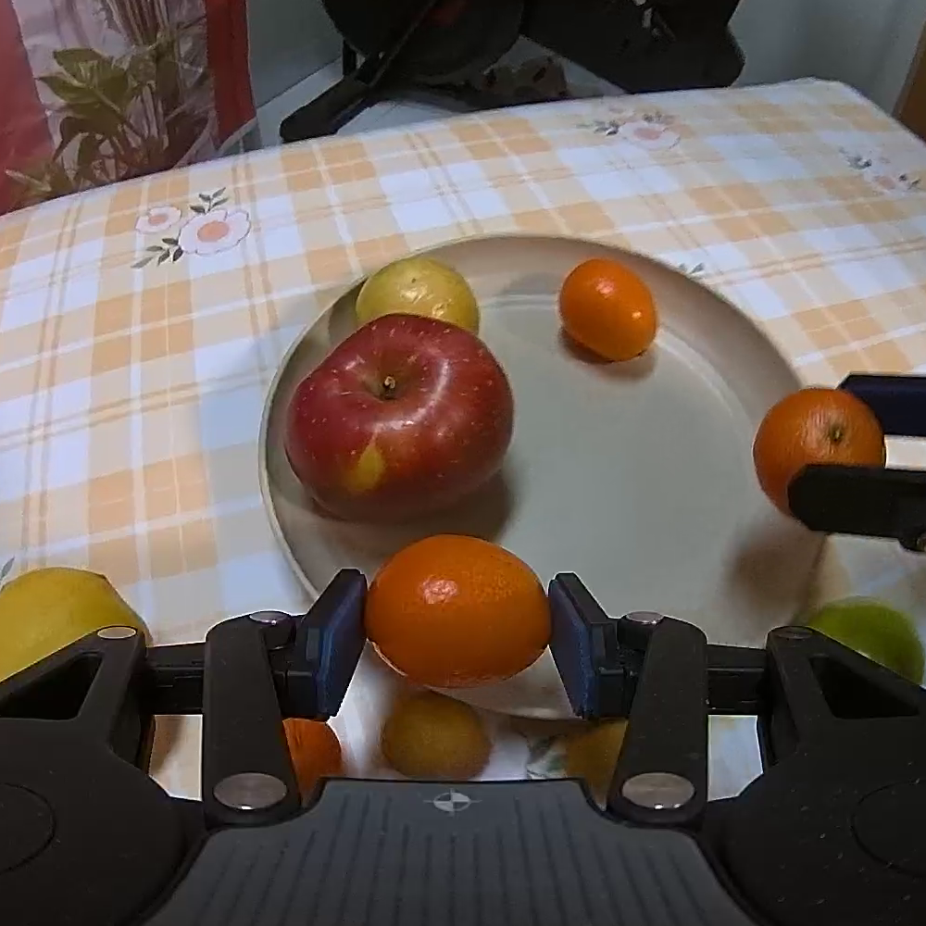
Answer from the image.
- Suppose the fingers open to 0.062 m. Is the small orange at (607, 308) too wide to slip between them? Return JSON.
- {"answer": false}
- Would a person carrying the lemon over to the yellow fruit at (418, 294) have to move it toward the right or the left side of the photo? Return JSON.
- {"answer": "right"}
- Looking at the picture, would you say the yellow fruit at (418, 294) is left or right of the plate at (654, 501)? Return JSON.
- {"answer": "left"}
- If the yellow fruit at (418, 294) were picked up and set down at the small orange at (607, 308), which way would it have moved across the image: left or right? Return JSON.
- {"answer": "right"}
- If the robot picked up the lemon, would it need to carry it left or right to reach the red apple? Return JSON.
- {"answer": "right"}
